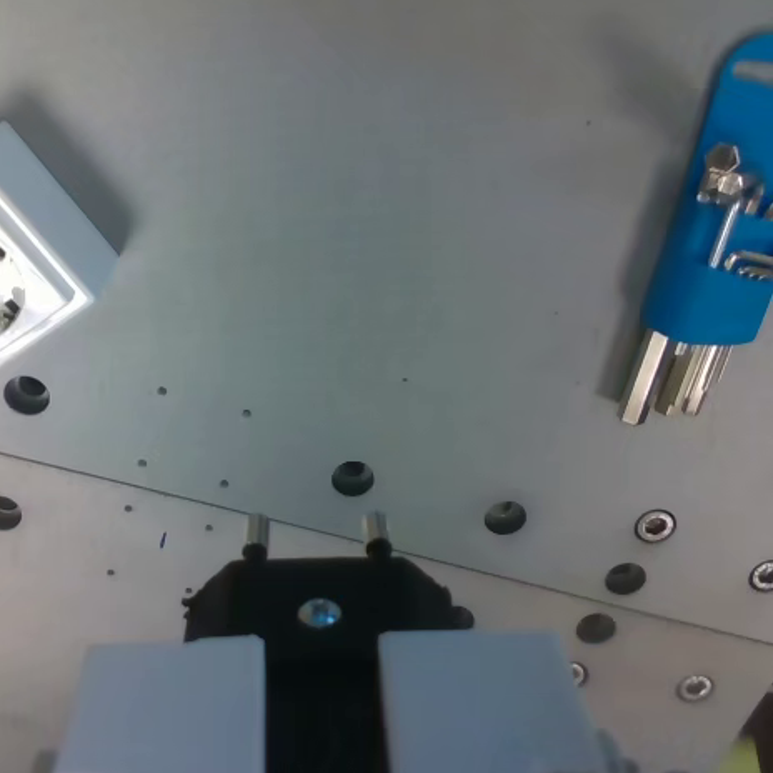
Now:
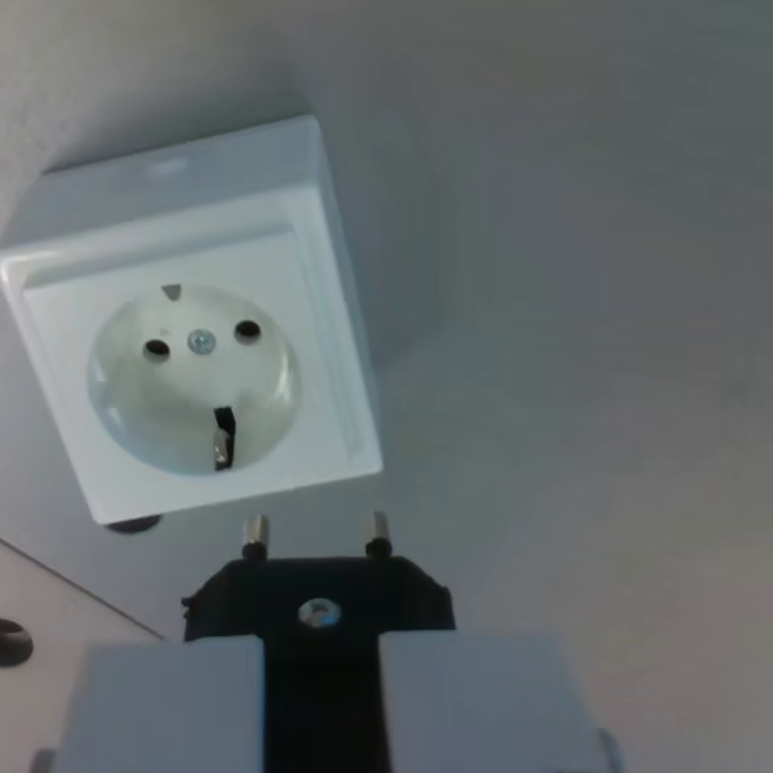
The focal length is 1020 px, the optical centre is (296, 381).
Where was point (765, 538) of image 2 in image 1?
[418, 270]
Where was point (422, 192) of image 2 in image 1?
[85, 138]
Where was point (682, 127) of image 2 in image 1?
[205, 40]
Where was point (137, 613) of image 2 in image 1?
[68, 466]
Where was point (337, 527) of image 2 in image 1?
[154, 364]
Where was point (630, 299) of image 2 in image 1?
[239, 151]
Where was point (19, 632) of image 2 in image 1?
[13, 508]
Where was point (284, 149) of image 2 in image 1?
out of view
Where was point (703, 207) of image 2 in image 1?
[246, 80]
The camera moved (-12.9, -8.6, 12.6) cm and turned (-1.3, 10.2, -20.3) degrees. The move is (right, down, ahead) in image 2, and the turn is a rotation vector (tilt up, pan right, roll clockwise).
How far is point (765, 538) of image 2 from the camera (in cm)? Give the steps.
In image 1: (418, 270)
Lens distortion: small
Corrected for the turn = (418, 270) rotated by (1.3, -10.2, 20.3) degrees = (274, 265)
Disparity in x = 274 - 765 = -491 px
Pixels from centre = 274 - 296 = -22 px
Depth = (focal length · move right - pixels from centre · move ahead) / disparity = (1020 · (-12.9) - (-22) · 12.6) / (-491) = (-13158 - (-277.2)) / (-491) = -12880.8 / (-491) = 26.2 cm
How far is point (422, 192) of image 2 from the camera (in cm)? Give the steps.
In image 1: (85, 138)
Lens distortion: small
Corrected for the turn = (85, 138) rotated by (1.3, -10.2, 20.3) degrees = (-2, 8)
Disparity in x = -2 - 422 = -424 px
Pixels from centre = -2 - 296 = -298 px
Depth = (focal length · move right - pixels from centre · move ahead) / disparity = (1020 · (-12.9) - (-298) · 12.6) / (-424) = (-13158 - (-3754.8)) / (-424) = -9403.2 / (-424) = 22.2 cm
